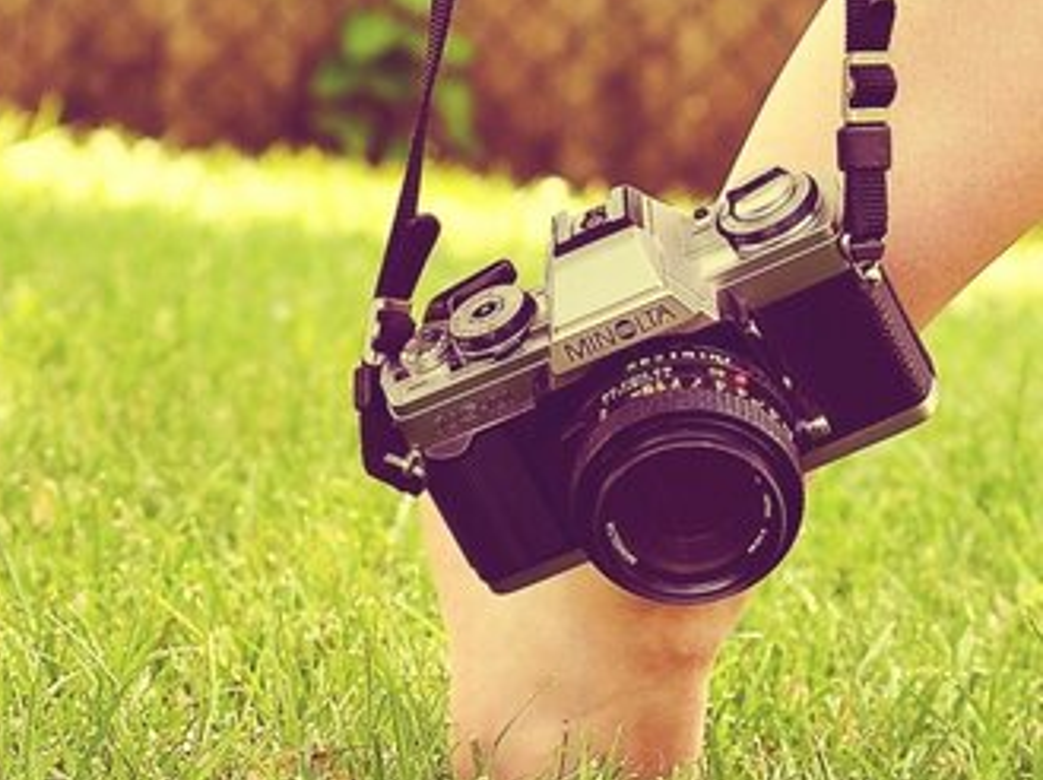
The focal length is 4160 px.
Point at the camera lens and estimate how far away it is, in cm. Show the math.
Pixel: (686, 477)
Edges: (683, 600), (689, 344)
Size in the image = sqrt((689 - 683)^2 + (600 - 344)^2) = 256 px
Real size ≈ 6.2 cm
Distance = focal length * real size / size in the image = 4160 * 6.2 / 256 = 100.8 cm
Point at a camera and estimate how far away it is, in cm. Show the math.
Pixel: (648, 391)
Edges: (375, 474), (901, 309)
Size in the image = sqrt((901 - 375)^2 + (474 - 309)^2) = 551 px
Real size ≈ 13.4 cm
Distance = focal length * real size / size in the image = 4160 * 13.4 / 551 = 101.2 cm
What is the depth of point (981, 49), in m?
1.057
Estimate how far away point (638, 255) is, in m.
1.014
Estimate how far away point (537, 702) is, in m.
1.097
